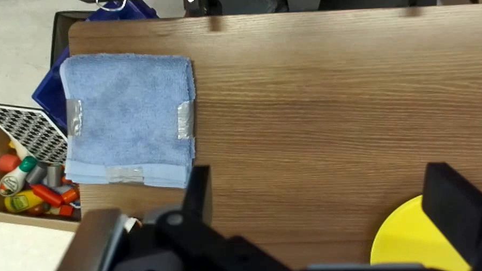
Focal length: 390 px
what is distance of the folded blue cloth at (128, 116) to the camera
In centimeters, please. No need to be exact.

49 centimeters

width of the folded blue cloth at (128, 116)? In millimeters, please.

165 millimeters

